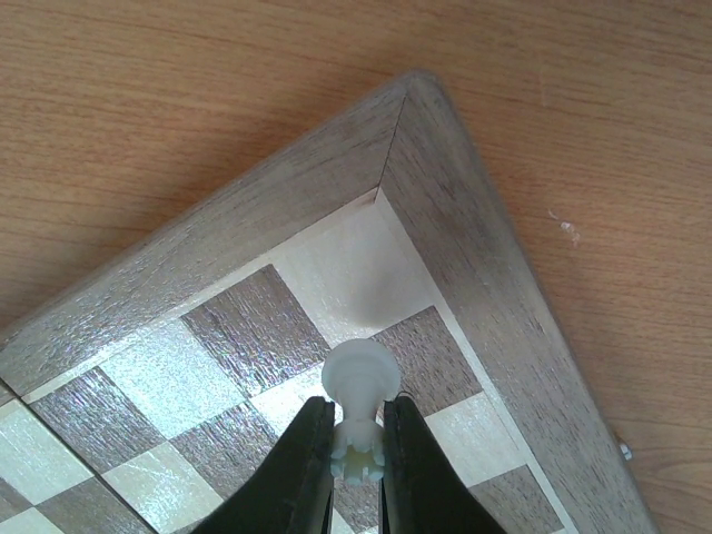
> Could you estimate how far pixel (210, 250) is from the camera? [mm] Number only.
109
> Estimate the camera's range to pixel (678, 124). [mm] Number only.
118
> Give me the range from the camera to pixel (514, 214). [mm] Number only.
128
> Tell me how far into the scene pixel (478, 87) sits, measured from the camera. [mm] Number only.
116
